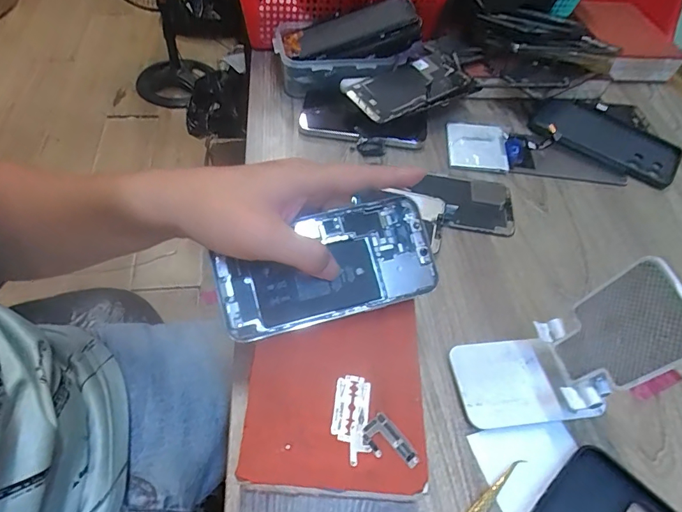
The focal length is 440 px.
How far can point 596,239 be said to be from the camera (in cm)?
42.6

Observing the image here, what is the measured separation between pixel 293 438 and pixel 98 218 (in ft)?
0.696

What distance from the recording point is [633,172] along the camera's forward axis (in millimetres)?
507

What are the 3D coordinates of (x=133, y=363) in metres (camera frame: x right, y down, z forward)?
(-0.218, 0.113, 0.445)

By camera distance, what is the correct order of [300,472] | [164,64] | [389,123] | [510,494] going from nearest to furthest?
[300,472] → [510,494] → [389,123] → [164,64]

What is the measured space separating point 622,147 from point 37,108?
1.937m

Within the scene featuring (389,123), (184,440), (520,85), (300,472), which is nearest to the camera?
(300,472)

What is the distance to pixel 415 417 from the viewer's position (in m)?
0.279

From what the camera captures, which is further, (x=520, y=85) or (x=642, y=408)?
(x=520, y=85)

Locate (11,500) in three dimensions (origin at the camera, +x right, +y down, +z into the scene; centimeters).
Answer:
(-21.3, 15.7, 26.8)

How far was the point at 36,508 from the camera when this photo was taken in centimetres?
28.0

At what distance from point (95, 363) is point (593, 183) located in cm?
55.8

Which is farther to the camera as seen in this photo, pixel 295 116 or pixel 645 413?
pixel 295 116

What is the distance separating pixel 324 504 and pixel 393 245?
0.601 ft

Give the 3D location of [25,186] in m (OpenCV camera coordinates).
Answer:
(-0.253, -0.055, 0.341)

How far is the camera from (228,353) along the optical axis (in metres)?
0.498

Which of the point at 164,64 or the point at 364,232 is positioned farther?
the point at 164,64

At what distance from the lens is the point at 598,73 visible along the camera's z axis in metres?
0.561

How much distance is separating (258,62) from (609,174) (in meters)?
0.450

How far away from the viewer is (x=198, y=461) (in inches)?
16.74

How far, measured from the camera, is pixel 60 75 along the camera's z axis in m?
1.783

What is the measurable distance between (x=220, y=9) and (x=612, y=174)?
6.140 ft

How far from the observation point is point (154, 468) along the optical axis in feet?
1.317
